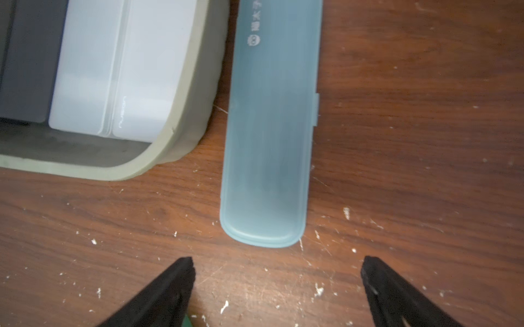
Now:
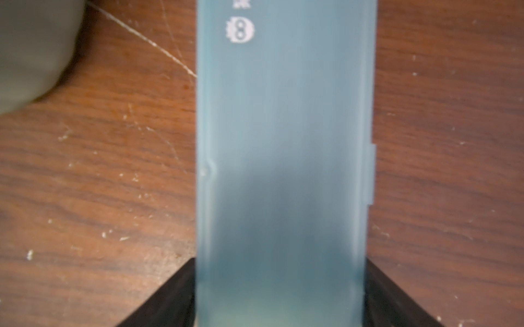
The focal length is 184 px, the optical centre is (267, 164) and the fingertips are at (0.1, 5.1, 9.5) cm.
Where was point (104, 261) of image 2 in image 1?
[213, 239]
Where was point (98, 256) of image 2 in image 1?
[209, 236]
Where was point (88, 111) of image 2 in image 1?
[207, 157]
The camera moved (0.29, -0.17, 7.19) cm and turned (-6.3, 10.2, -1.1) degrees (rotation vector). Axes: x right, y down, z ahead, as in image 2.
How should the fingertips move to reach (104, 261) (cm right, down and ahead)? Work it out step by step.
Match in image 1: (213, 239)
Lens distortion: small
Corrected for the turn = (213, 239) rotated by (6.3, -10.2, 1.1) degrees = (177, 219)
Disparity in x = 177 - 104 = 73 px
Pixels from centre = 177 - 267 = -90 px
Depth = (focal length * move right - pixels from centre * move ahead) / disparity = (184 * 0.29 - (-90) * 7.19) / 73 = (53.36 - (-647.1)) / 73 = 700.46 / 73 = 9.6 cm
Right of the camera ~ -8.6 cm
Down from the camera ~ 4.8 cm
From the fingertips = (right, down, depth) - fingertips = (-8.6, 4.8, 9.6) - (0.1, 5.1, 9.5) = (-8.7, -0.3, 0.1) cm
If I closed now, would that point be between the fingertips? no
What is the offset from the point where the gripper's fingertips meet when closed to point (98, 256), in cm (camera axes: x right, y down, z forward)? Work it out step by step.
Match in image 1: (209, 236)
Lens distortion: small
Corrected for the turn = (209, 236) rotated by (6.3, -10.2, 1.1) degrees = (172, 216)
Disparity in x = 172 - 98 = 74 px
Pixels from centre = 172 - 267 = -95 px
Depth = (focal length * move right - pixels from centre * move ahead) / disparity = (184 * 0.29 - (-95) * 7.19) / 74 = (53.36 - (-683.05)) / 74 = 736.41 / 74 = 10.0 cm
Right of the camera ~ -9.2 cm
Down from the camera ~ 4.7 cm
From the fingertips = (right, down, depth) - fingertips = (-9.2, 4.7, 10.0) - (0.1, 5.1, 9.5) = (-9.3, -0.4, 0.5) cm
If I closed now, would that point be between the fingertips? no
